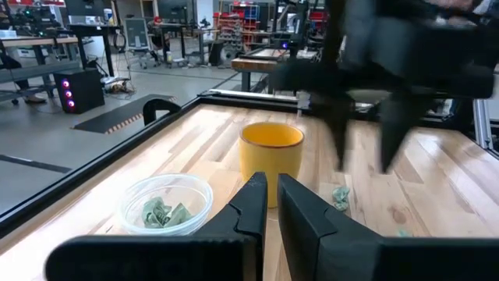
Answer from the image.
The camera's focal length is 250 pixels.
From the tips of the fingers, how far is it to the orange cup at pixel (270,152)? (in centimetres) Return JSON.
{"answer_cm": 20.0}
